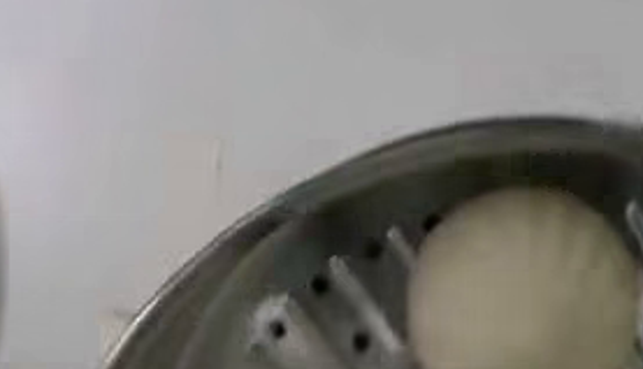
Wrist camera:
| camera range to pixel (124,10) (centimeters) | 43 |
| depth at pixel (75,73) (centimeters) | 44 |
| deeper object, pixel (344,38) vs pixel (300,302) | pixel (344,38) |
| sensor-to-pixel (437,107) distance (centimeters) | 41 |
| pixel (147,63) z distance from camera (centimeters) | 43 |
